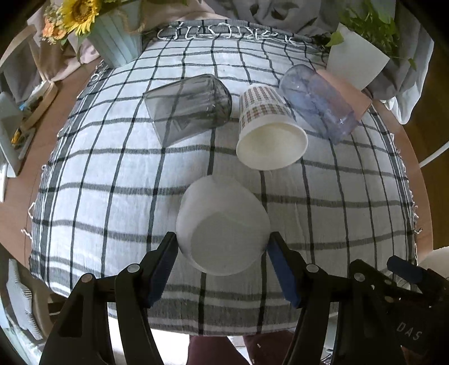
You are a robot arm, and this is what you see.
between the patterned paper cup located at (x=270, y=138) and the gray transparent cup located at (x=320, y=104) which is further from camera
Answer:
gray transparent cup
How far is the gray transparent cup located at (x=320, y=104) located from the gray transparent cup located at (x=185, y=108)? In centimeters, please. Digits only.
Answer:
17.4
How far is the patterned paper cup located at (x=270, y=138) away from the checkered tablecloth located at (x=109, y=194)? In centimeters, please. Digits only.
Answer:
19.3
